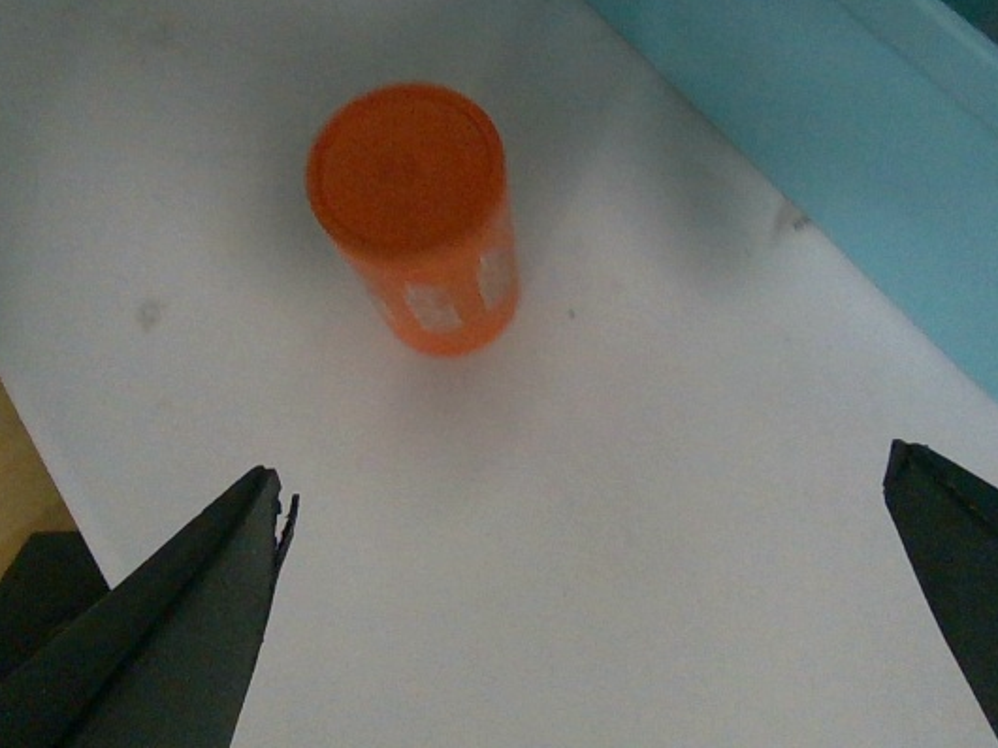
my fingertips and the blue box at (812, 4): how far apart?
Around 13.7 centimeters, I'd say.
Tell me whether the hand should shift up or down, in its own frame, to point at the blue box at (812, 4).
Move the gripper up.
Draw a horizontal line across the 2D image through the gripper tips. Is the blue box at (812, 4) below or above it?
In the 2D image, the blue box at (812, 4) is above the gripper tips.
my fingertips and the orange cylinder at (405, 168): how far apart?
Around 9.3 centimeters, I'd say.
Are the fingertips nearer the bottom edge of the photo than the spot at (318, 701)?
No.
